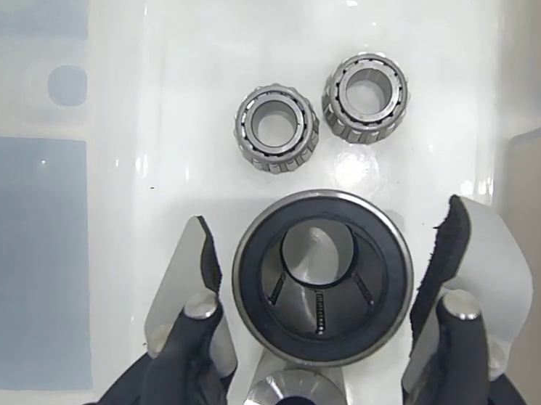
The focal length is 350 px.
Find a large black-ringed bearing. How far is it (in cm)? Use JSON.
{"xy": [372, 312], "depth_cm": 10.3}
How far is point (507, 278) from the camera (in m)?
0.09
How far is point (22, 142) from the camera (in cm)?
16.7
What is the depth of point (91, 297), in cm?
17.1
